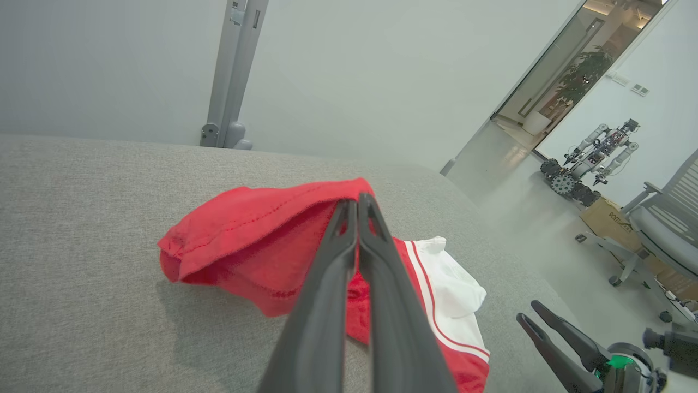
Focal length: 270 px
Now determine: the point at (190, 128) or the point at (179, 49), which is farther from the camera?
The point at (190, 128).
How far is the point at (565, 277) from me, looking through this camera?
1.513 metres.
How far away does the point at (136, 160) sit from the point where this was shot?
0.295 metres.
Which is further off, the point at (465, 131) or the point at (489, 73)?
The point at (465, 131).
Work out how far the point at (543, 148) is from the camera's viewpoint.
3.994 metres.
